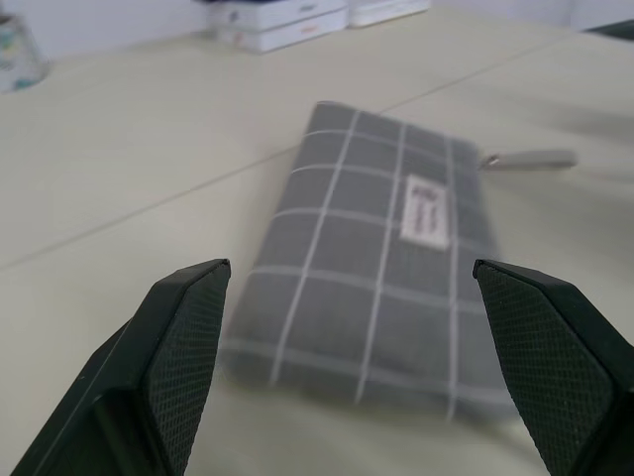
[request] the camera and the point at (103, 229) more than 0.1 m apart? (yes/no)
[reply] yes
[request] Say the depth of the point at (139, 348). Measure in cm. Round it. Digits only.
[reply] 6
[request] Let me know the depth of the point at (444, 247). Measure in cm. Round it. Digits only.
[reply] 19
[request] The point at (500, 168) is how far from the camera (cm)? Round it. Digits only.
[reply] 28
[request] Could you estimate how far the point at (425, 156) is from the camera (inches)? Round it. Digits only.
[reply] 10
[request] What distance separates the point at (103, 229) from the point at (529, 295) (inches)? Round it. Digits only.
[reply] 9
